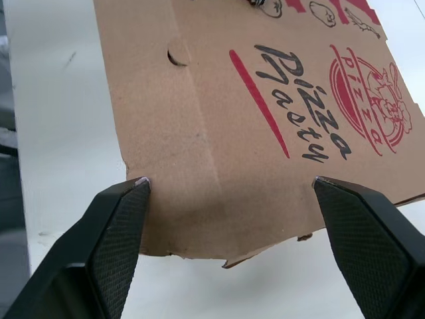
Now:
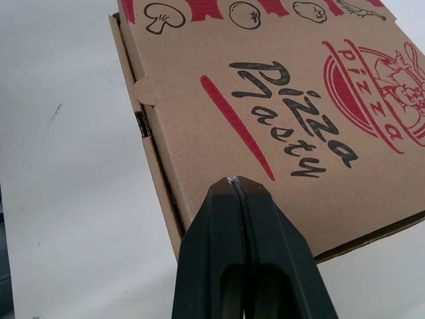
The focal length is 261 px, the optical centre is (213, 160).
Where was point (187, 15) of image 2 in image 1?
out of view
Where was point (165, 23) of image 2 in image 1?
out of view
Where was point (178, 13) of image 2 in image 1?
out of view
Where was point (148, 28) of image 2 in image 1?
out of view
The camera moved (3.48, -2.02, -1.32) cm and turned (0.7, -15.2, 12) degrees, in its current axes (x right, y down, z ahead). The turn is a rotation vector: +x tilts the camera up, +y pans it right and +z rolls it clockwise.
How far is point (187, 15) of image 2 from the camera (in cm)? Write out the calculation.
In image 1: out of view, so can't triangulate
Depth ~ 13.8 cm
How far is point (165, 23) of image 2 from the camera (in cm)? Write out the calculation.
In image 1: out of view, so can't triangulate
Depth ~ 13.3 cm
